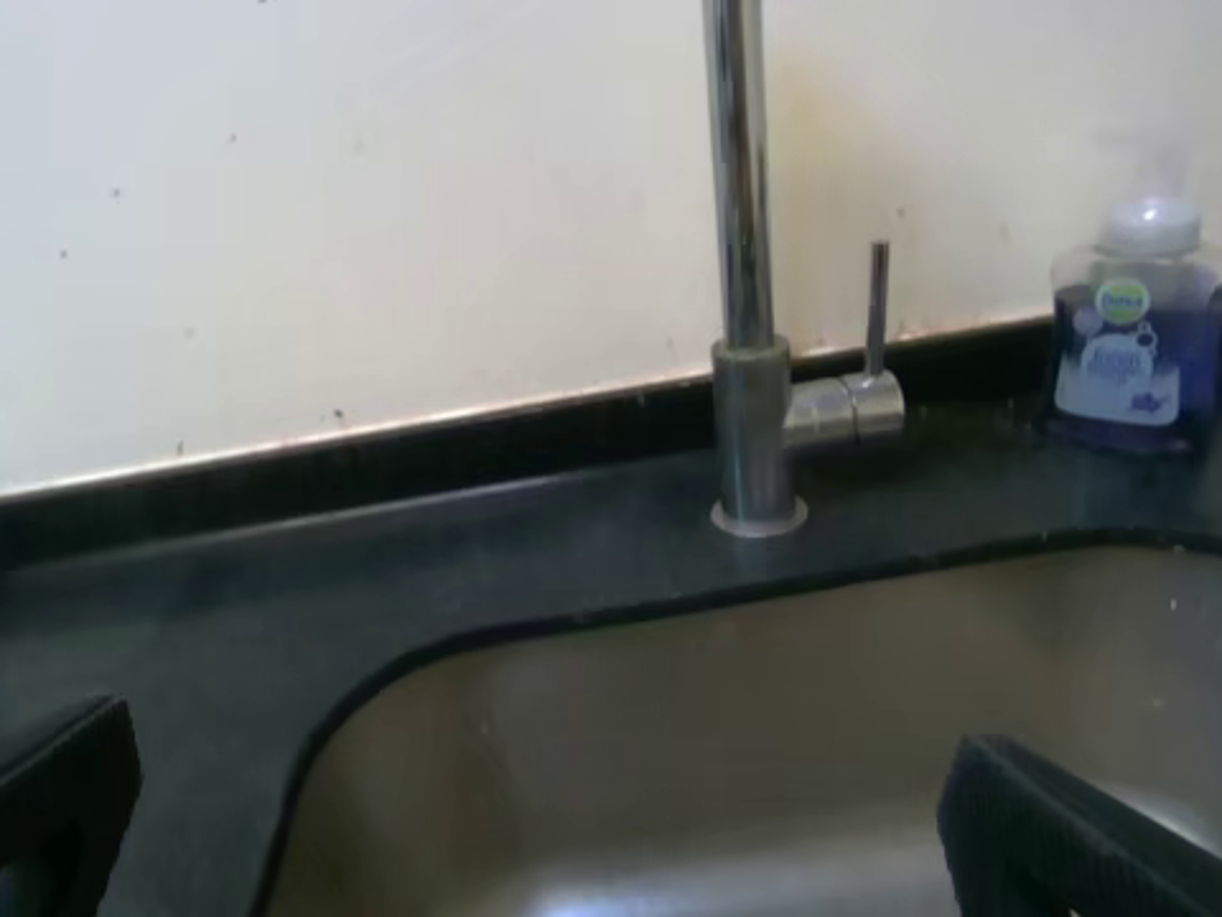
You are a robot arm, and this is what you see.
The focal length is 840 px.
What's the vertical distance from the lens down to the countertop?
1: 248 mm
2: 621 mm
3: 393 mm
1
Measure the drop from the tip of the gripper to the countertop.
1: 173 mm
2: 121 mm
1
